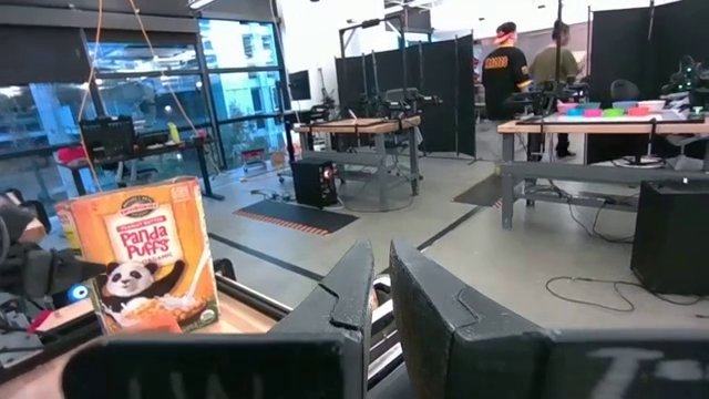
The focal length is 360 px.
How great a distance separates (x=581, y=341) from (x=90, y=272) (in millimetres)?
586

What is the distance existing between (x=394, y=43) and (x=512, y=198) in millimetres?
2559

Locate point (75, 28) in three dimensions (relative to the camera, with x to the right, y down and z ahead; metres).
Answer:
(-2.217, -1.368, 2.875)

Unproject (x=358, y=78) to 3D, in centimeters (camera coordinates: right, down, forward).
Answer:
(7.3, -135.0, 405.7)

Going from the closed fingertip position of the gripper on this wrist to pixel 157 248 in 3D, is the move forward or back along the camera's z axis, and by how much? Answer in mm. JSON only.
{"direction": "forward", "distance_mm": 417}

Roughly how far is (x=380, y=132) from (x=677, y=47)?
257.9 centimetres

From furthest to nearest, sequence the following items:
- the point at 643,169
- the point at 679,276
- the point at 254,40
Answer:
the point at 254,40 → the point at 643,169 → the point at 679,276

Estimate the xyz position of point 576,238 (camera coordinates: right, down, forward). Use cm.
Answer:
(156.2, 28.0, 249.4)

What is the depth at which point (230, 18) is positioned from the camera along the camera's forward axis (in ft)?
12.129

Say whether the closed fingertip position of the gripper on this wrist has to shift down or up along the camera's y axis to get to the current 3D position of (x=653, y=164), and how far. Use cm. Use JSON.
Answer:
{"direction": "up", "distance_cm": 23.8}

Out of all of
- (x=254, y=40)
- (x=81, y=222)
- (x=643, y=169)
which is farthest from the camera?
(x=254, y=40)

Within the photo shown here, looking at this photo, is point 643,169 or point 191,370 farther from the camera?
point 643,169

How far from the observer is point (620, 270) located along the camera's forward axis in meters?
2.084

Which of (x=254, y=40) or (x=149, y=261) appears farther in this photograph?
(x=254, y=40)

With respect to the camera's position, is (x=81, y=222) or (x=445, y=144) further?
(x=445, y=144)

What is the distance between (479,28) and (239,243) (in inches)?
155.78

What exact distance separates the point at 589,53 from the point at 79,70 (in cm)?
449.6

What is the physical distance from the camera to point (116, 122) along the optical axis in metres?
2.683

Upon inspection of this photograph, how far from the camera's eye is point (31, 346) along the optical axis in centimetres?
53.8

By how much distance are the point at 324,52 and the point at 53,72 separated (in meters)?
2.377

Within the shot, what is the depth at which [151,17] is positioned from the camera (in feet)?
10.534

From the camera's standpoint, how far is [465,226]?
9.399ft

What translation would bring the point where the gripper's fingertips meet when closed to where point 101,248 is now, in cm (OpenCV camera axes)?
(-35.2, 5.0, 37.9)

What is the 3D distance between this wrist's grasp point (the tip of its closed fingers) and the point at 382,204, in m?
3.377

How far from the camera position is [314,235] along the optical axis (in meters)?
2.954

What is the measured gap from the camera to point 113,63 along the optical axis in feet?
10.444

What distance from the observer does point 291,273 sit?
2411 mm
